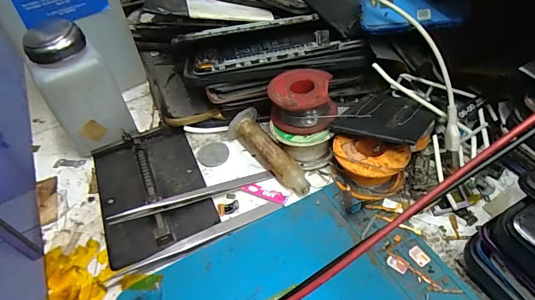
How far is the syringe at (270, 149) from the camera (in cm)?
29.1
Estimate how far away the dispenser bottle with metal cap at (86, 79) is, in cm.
29.8
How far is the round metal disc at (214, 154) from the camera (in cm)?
30.8
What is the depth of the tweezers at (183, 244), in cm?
25.0
